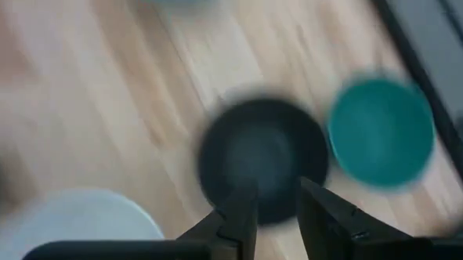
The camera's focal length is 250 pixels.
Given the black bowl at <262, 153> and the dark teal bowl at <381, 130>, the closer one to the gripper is the black bowl.
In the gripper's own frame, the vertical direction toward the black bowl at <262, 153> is down.
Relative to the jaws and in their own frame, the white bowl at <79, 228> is 20.4 cm left, 13.4 cm down and 13.5 cm forward.
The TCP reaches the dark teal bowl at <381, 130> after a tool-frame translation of 16.9 cm right, 5.1 cm down and 23.6 cm forward.
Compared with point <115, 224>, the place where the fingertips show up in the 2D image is higher.
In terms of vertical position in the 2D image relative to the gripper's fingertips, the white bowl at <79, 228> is further down.
